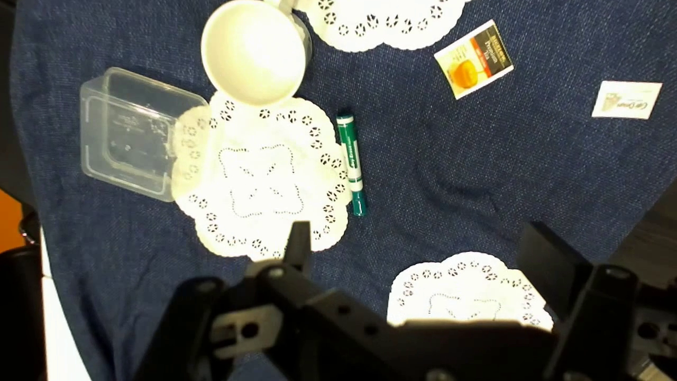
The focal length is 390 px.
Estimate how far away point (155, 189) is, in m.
0.46
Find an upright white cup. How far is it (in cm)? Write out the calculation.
Location: (255, 54)
Edges: (201, 53), (305, 53)
Size in the image = 305 - 201 = 104 px
Real size ≈ 9.7 cm
Distance = focal length · real size / size in the image = 390 · 9.7 / 104 = 36.4 cm
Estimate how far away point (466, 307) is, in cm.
55.1
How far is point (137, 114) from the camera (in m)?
0.42
